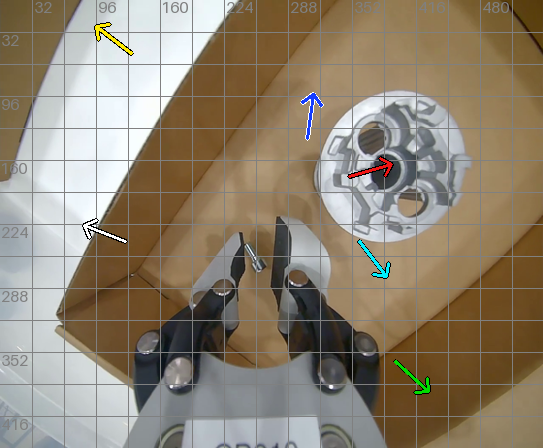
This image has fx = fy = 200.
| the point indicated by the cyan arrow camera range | 14.9 cm |
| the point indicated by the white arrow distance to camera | 16.4 cm |
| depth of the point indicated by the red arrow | 8.2 cm |
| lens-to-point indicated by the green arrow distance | 12.5 cm |
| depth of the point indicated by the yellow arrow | 12.2 cm |
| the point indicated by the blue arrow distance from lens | 12.4 cm |
